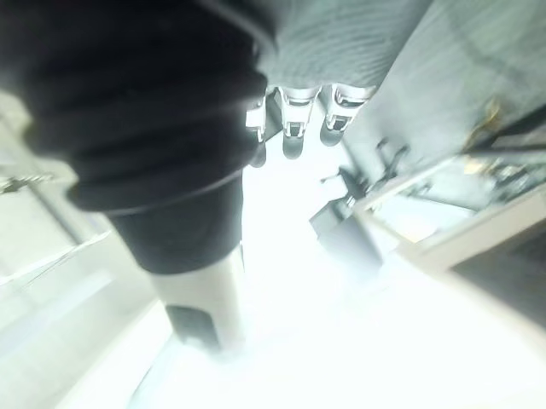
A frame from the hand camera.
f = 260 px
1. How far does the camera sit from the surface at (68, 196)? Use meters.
Estimated at 0.069 m.
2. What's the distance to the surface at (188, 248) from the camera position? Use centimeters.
About 7.7 cm.
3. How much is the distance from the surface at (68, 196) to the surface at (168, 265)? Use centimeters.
Around 3.3 cm, point to point.
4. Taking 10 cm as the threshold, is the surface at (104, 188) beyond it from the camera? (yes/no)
no
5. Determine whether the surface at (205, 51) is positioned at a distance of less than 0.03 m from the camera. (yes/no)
no
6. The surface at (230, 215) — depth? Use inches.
About 3.3 in.
